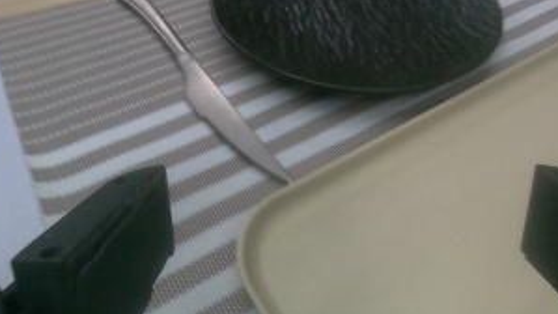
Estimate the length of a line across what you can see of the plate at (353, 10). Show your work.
Actual span: about 20.1 cm
Opposite edges: (213, 12), (501, 12)
Span in the image = 501 - 213 = 288 px
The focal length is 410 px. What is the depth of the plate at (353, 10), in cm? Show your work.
Distance = focal length * actual span / span in the image = 410 * 20.1 / 288 = 28.6 cm
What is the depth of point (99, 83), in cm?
25.8
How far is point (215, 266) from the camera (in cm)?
18.7
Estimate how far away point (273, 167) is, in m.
0.219
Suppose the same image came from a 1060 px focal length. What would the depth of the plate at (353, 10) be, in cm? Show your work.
Distance = focal length * actual span / span in the image = 1060 * 20.1 / 288 = 74.0 cm
